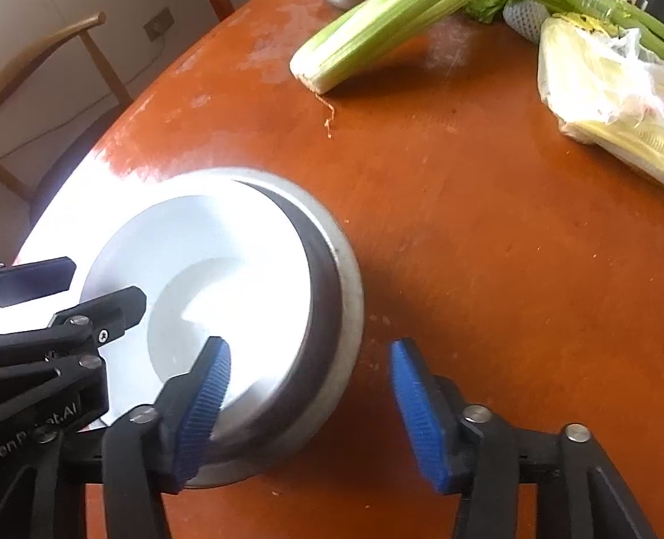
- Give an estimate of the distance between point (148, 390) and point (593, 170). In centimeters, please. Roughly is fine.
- 35 cm
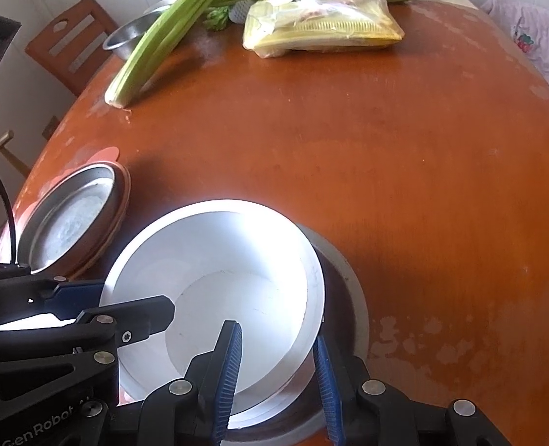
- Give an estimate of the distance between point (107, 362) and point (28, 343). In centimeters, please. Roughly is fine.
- 3 cm
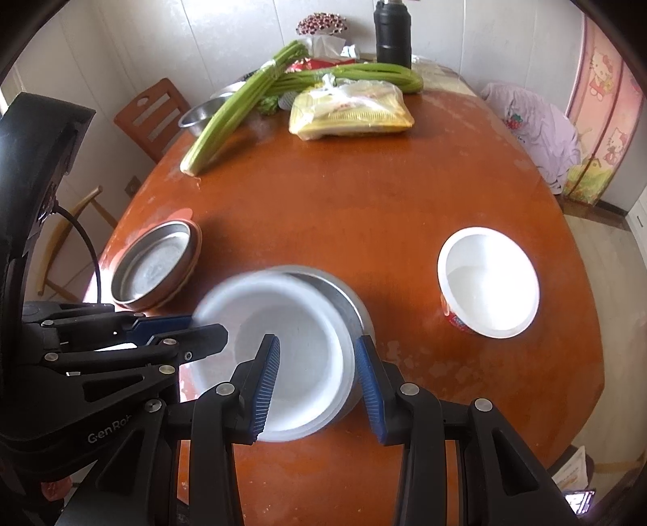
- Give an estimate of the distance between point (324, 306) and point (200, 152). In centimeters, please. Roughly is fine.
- 39 cm
